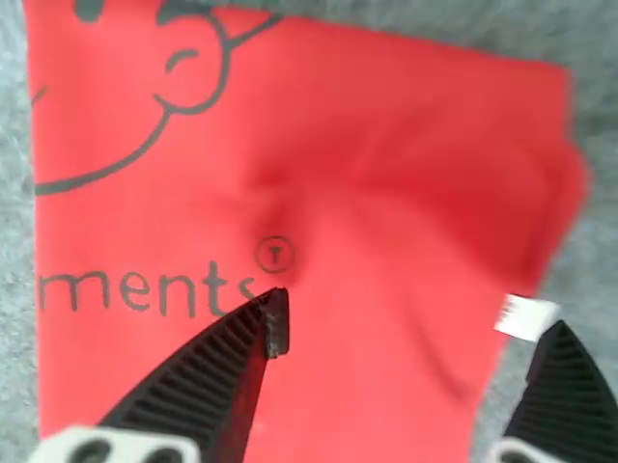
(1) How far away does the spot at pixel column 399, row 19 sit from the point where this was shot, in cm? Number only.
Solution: 12.5
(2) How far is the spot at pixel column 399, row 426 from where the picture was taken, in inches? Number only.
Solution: 6.0
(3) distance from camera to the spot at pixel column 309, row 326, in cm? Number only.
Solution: 14.7
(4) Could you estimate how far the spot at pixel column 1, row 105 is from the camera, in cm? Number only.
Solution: 14.5
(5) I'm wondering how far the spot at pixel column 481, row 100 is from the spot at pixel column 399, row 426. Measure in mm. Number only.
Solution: 110
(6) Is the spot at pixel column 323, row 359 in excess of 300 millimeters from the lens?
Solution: no
